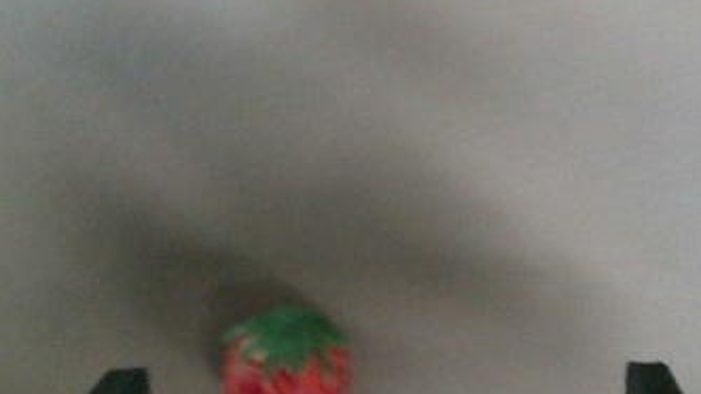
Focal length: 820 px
Q1. Based on this wrist cam shot, is the strawberry near (286,378) left of where the TCP is now?
A1. yes

Q2. How far ahead, along the approach direction, is the strawberry near (286,378) from the gripper fingers? [centimeters] Round it.
A2. around 4 cm

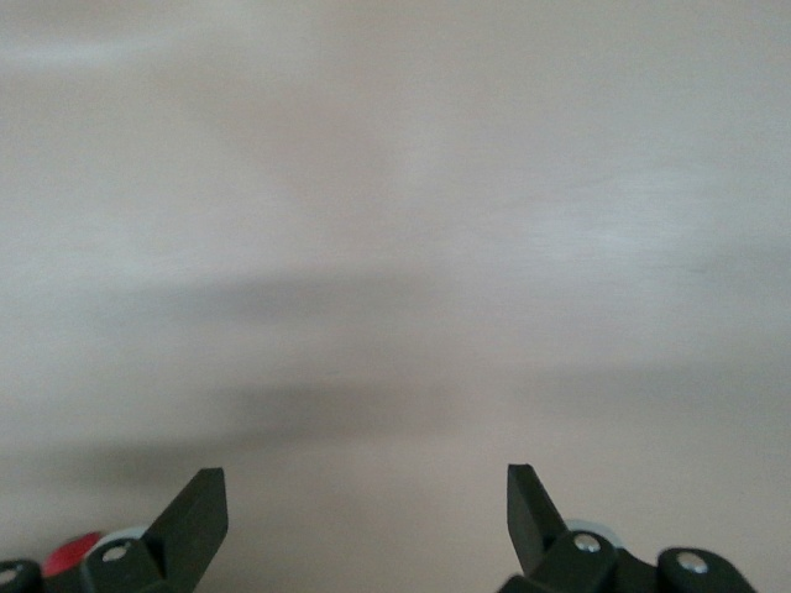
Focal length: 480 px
Q3. Based on this wrist cam shot, is the red strawberry near (72,550) left of where the TCP is now?
A3. yes

Q4. How far ahead, along the approach direction, is the red strawberry near (72,550) from the gripper fingers? [centimeters] Round it.
A4. around 16 cm

